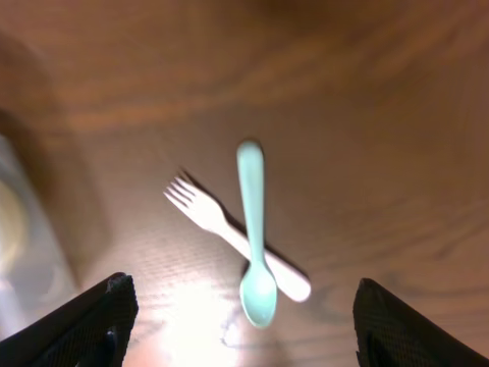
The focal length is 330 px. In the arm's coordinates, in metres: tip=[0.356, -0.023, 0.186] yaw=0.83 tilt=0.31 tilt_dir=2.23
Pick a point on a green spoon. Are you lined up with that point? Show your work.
Green spoon: pixel (258, 291)
Going straight down, the gripper lands at: (229, 193)
Error right in the image ≈ 0.027 m
Error up in the image ≈ -0.092 m
Image right, in the arm's axes = (cos(yaw), sin(yaw)) = (cos(0.83), sin(0.83)) = (0.675, 0.738)
Image up, in the arm's axes = (-sin(yaw), cos(yaw)) = (-0.738, 0.675)
Move = error right · image right + error up · image up = 0.027 · (0.675, 0.738) + (-0.092) · (-0.738, 0.675) = (0.086, -0.042) m
New position = tip + move = (0.356, -0.023) + (0.086, -0.042) = (0.442, -0.065) m
Length of the move = √(0.086² + (-0.042)²) = 0.096 m
Lined up (within 0.02 m)? 0.096 ≥ 0.02, so no
